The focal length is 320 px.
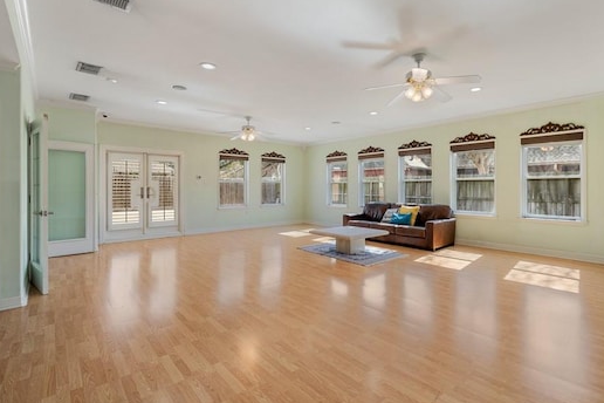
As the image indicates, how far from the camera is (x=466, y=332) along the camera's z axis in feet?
8.64

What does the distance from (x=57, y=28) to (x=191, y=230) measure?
18.9 feet

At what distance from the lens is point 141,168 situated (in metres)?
7.59

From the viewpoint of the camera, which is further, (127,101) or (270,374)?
(127,101)

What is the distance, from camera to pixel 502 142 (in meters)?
5.77

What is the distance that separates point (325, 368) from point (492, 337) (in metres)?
1.42

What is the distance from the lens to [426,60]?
3.50m

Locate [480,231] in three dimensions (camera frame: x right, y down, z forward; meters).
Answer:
(3.66, 0.60, 6.20)

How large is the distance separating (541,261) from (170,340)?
17.8ft

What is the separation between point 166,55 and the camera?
3.66 m

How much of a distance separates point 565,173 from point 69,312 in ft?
23.7

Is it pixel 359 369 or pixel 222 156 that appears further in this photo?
pixel 222 156

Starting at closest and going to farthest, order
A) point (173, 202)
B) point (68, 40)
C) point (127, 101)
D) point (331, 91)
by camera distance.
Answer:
point (68, 40) < point (331, 91) < point (127, 101) < point (173, 202)

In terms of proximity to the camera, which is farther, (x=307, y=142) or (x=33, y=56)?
(x=307, y=142)

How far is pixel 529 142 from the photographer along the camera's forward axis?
17.8ft

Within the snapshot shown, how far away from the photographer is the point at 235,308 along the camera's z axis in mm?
3316

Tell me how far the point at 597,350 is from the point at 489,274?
207cm

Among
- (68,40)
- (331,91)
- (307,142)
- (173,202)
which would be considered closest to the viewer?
(68,40)

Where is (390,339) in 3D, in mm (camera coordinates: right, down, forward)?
(728, 1114, 2564)

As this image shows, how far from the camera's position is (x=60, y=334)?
113 inches

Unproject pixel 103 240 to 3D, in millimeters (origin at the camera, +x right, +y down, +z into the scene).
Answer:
(-4185, 818, 7167)

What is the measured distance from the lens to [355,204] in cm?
891

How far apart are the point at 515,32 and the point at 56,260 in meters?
7.19
